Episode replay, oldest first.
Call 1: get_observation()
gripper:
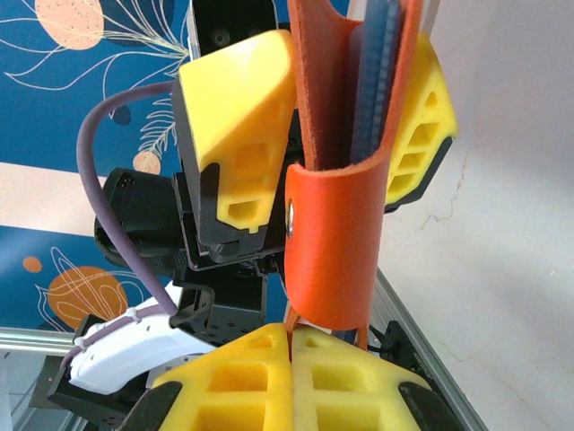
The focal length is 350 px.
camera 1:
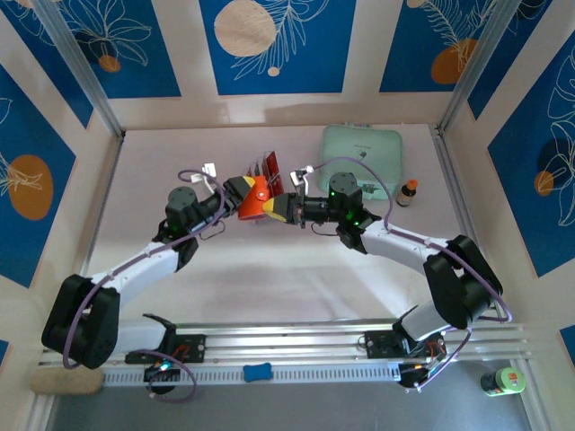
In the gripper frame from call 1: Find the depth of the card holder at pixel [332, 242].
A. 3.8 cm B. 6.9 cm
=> B. 6.9 cm
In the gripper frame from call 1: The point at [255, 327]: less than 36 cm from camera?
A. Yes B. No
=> A. Yes
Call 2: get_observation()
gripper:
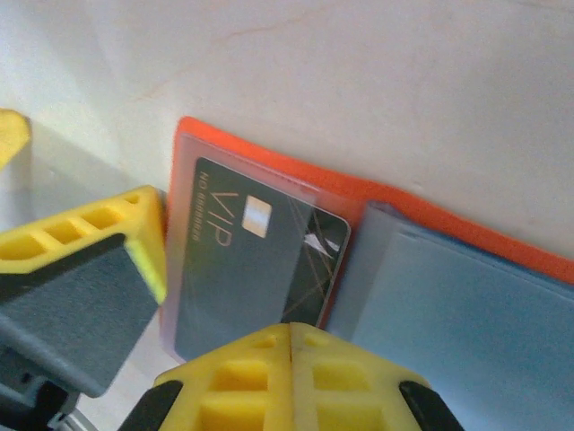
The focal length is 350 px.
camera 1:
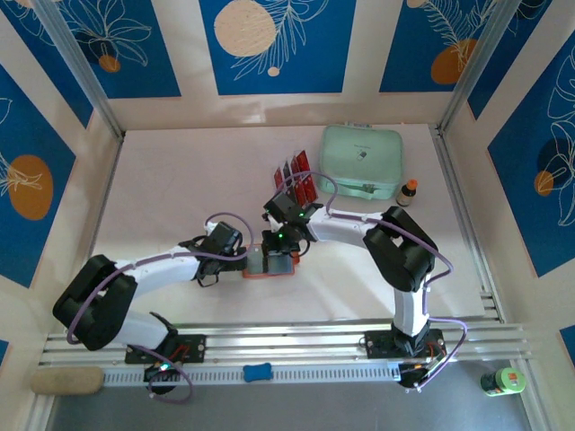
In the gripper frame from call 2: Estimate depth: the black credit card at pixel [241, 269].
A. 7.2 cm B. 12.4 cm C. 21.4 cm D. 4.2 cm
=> B. 12.4 cm
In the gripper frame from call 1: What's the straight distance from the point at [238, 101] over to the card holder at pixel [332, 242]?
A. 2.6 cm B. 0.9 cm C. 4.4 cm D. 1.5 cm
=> C. 4.4 cm
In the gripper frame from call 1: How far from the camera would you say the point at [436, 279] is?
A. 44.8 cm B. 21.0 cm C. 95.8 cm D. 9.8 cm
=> A. 44.8 cm
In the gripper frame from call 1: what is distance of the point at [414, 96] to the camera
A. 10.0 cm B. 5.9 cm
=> A. 10.0 cm
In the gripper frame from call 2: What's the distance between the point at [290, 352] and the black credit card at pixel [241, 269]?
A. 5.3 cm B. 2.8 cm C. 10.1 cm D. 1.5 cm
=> A. 5.3 cm
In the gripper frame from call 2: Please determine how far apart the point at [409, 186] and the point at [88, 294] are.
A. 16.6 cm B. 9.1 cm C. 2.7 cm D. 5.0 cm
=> B. 9.1 cm
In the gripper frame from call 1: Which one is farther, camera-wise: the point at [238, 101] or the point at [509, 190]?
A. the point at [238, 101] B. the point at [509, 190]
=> B. the point at [509, 190]
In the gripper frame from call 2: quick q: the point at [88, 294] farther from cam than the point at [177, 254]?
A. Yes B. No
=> B. No
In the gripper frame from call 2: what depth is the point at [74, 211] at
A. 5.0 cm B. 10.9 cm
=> B. 10.9 cm
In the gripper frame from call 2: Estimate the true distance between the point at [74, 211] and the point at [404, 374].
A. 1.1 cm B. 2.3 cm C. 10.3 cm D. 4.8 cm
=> C. 10.3 cm
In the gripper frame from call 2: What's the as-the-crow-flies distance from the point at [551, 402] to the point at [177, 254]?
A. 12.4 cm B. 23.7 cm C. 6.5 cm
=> A. 12.4 cm
